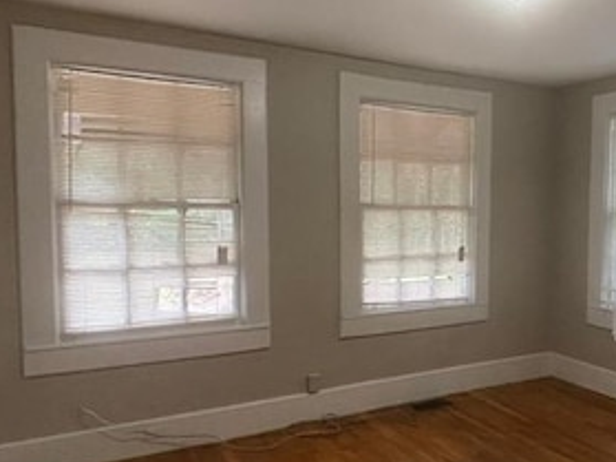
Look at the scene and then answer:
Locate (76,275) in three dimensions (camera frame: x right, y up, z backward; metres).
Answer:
(-1.15, -0.23, -3.31)

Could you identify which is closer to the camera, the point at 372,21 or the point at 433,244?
the point at 372,21

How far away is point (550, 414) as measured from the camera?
364 centimetres

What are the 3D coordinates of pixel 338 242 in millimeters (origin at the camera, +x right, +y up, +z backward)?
(230, -72, -3793)

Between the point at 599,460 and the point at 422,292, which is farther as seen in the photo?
the point at 422,292

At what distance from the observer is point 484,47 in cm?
343

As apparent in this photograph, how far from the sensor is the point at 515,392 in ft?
13.5

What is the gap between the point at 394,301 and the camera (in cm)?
404

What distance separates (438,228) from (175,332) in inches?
74.2

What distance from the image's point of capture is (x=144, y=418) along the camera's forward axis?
11.2 ft

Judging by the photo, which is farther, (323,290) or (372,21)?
(323,290)

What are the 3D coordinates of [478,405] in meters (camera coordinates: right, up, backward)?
(1.19, -1.21, -3.90)

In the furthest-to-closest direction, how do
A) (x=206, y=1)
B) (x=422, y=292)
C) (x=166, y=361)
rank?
1. (x=422, y=292)
2. (x=166, y=361)
3. (x=206, y=1)

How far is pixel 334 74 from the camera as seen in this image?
12.2 feet

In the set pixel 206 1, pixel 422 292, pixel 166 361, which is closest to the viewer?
pixel 206 1

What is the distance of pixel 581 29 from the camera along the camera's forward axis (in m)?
2.97

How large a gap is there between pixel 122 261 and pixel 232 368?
863 mm

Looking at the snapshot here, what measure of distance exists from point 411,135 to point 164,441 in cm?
243

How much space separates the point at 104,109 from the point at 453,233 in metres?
2.36

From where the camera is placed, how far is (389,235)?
3996mm

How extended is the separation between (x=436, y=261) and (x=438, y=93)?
1.18 meters

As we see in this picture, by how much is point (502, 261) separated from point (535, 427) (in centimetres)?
132

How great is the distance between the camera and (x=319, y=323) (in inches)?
149
